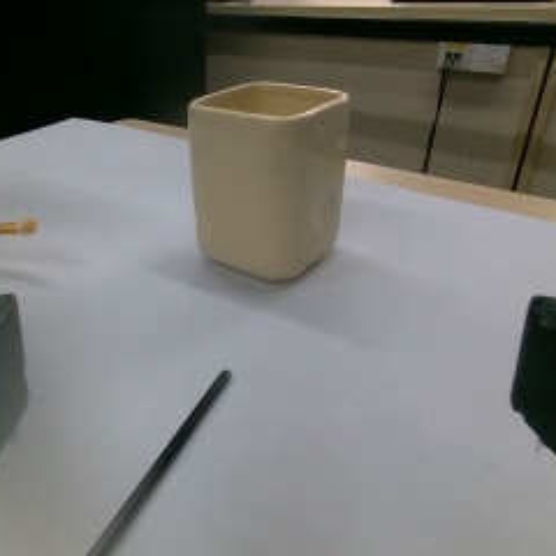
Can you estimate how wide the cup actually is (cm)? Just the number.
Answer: 9.5
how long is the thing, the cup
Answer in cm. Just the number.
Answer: 13.8
